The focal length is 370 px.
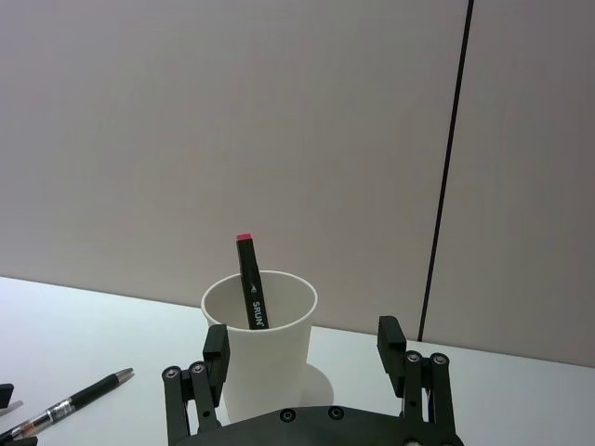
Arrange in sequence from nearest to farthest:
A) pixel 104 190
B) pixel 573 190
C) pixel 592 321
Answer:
pixel 573 190 → pixel 592 321 → pixel 104 190

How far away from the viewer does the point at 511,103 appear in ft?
1.026

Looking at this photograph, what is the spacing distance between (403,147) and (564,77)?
0.136 meters

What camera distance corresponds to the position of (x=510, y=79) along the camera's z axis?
1.005 ft

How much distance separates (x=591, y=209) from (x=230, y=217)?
1.179ft

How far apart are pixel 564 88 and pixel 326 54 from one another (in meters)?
0.201

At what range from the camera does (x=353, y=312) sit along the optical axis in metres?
0.437

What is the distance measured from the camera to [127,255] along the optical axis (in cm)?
48.3

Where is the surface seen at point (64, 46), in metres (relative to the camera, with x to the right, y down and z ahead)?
(-0.249, -0.190, 0.390)

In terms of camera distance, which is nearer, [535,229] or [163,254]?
[535,229]

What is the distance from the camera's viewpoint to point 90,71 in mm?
395

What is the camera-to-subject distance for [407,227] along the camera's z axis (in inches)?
14.98

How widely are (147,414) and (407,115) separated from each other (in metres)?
0.365

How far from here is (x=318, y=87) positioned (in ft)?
1.137

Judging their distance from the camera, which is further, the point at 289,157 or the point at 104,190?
the point at 104,190

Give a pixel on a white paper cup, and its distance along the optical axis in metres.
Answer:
(261, 357), 0.254 metres

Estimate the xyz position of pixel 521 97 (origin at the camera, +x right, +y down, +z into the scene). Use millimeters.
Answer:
(192, -108, 309)

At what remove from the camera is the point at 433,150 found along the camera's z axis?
13.55 inches

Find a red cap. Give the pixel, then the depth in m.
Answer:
(244, 237), 0.317 m
